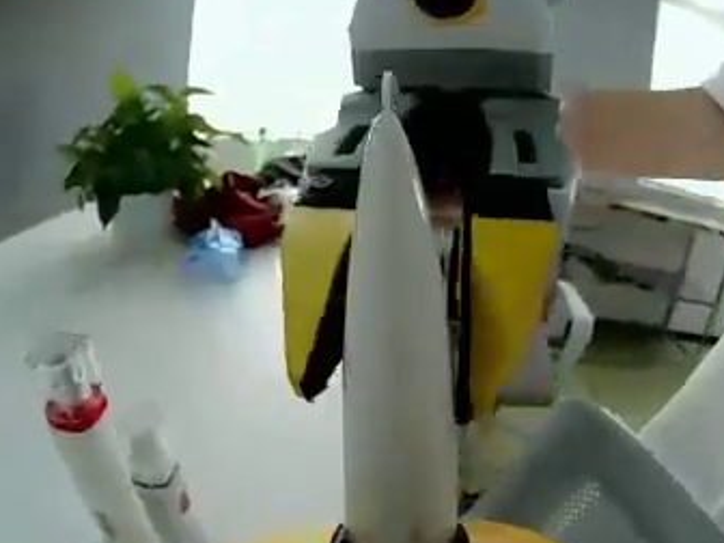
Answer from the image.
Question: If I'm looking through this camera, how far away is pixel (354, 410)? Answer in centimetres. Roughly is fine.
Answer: 9

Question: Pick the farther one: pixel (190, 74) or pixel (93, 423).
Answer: pixel (190, 74)

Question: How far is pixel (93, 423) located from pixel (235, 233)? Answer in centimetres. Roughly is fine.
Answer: 63

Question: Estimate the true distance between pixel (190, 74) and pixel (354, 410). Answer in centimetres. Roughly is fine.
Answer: 237

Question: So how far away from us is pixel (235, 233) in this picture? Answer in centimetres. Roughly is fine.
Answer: 83

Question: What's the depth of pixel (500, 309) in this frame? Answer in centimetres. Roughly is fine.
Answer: 10

